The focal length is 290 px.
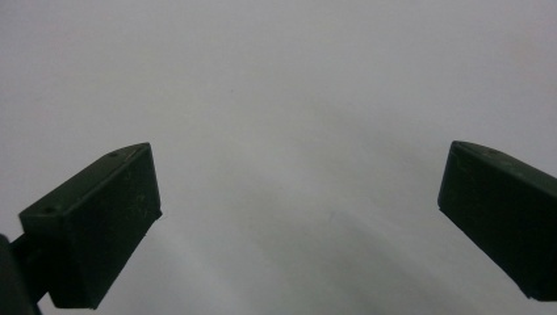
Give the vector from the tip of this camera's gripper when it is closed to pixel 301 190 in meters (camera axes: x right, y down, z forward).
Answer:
(0.003, 0.010, 0.031)

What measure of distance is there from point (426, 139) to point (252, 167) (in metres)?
0.09

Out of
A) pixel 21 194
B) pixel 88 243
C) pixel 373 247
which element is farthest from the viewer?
pixel 21 194

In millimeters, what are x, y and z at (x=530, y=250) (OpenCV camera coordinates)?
(54, 20, 61)

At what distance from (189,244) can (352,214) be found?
0.08 meters

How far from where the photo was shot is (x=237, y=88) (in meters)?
0.18

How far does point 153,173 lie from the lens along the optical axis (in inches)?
3.40

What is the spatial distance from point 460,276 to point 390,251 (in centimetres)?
2.8

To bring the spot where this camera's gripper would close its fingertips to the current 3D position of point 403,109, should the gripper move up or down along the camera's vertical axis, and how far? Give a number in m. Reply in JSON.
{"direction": "up", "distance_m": 0.034}

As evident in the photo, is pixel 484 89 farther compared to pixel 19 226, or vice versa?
pixel 484 89

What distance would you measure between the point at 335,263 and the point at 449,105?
0.11 meters

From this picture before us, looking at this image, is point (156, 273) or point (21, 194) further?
point (21, 194)

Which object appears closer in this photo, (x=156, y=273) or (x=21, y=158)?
(x=156, y=273)

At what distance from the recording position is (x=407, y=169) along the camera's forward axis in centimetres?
14.5

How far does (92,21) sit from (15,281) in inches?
10.17

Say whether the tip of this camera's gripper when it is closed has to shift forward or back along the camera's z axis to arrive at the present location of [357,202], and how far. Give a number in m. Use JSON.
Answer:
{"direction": "forward", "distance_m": 0.025}

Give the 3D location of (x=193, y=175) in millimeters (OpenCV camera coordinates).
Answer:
(-45, 10, 152)

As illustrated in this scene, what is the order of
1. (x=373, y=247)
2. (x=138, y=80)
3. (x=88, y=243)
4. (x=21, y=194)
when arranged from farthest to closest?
(x=138, y=80), (x=21, y=194), (x=373, y=247), (x=88, y=243)

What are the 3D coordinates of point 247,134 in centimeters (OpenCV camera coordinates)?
(-1.7, -1.3, 16.4)

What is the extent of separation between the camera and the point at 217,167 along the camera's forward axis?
15.3 cm

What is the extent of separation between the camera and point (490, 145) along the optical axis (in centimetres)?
14.8

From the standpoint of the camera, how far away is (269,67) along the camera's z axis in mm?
193

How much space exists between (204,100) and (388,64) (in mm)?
121

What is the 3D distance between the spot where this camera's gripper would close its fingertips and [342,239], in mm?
40

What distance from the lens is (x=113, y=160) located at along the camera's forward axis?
7.6 cm

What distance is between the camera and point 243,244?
13.2 centimetres

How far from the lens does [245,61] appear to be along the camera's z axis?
0.20 meters
